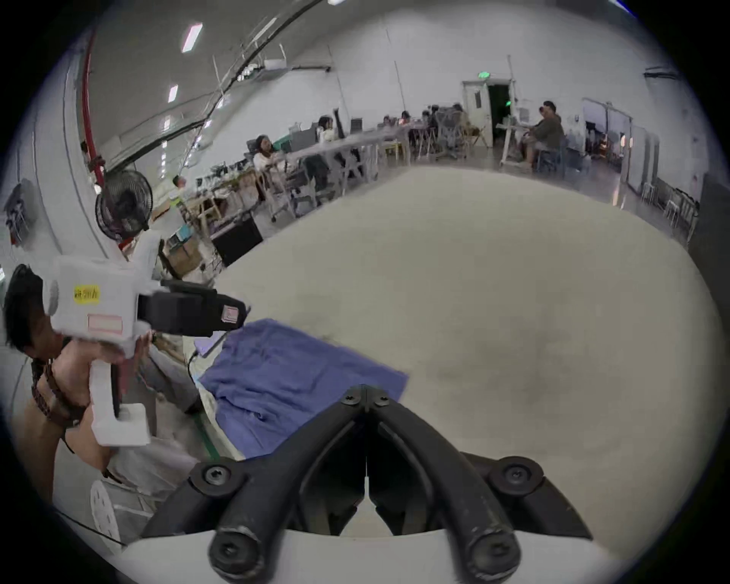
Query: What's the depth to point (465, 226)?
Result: 534mm
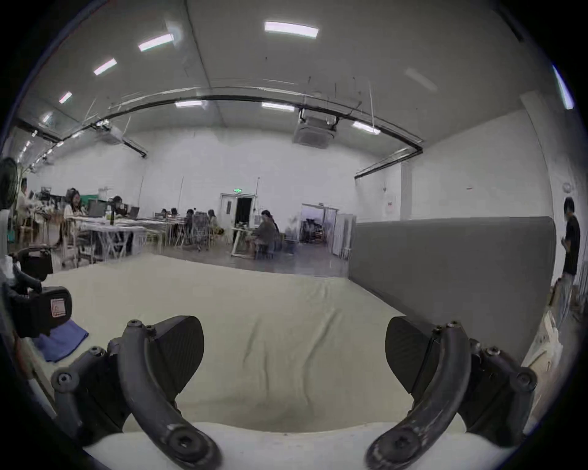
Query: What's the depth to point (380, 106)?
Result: 4234mm
